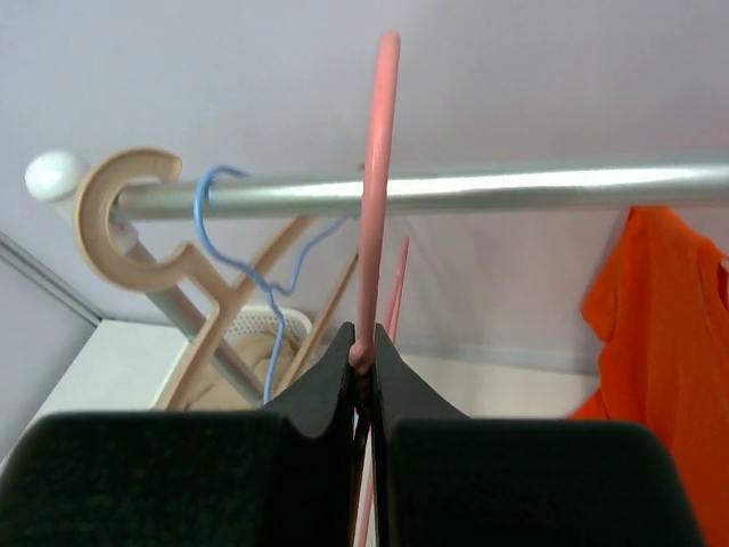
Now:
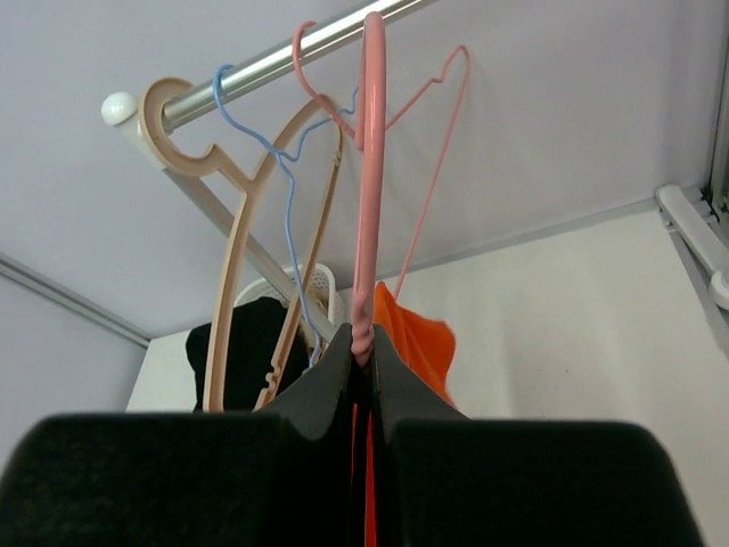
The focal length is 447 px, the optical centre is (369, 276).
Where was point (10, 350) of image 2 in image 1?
out of view
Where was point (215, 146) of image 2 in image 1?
[190, 246]
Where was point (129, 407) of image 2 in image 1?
[58, 391]
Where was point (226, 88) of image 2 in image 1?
[211, 203]
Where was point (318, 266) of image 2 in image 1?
[302, 315]
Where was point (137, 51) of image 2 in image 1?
[144, 43]
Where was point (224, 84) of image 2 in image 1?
[211, 198]
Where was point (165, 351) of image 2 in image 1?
[118, 336]
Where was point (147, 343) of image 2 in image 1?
[98, 322]
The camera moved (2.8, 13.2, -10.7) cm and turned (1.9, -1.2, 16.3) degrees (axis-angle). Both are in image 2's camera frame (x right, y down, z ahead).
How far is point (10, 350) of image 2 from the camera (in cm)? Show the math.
Match in image 1: out of view, so can't triangulate
Depth by eye ≈ 84.7 cm
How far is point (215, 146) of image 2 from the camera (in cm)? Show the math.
Match in image 1: (190, 246)
Lens distortion: small
Without the rotation = (190, 246) rotated by (-1.9, 1.2, -16.3) degrees = (201, 311)
Parallax in y = 311 − 146 = 165 px
Pixels from centre = 311 − 276 = 35 px
Depth = (focal length × move down − pixels from centre × move ahead) ÷ parallax = (447 × 13.2 − 35 × (-10.7)) ÷ 165 = (5900.4 − (-374.5)) ÷ 165 = 6274.9 ÷ 165 = 38.0 cm
